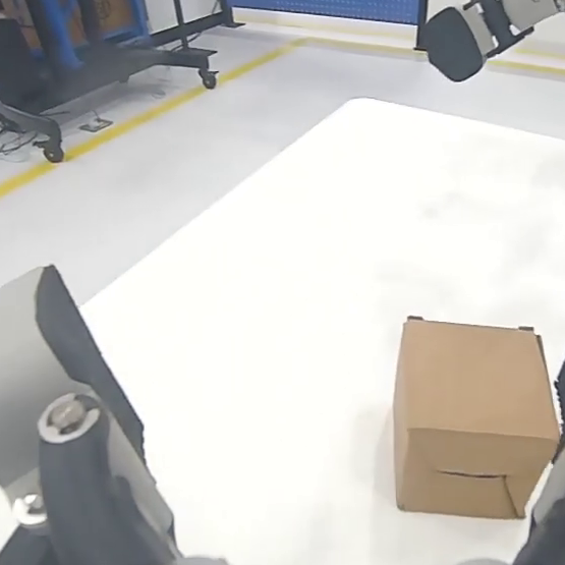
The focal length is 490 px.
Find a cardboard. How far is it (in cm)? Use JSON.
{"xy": [475, 424], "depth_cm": 24.5}
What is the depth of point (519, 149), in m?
0.679
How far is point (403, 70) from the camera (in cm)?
287.0
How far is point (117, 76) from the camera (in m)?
2.417
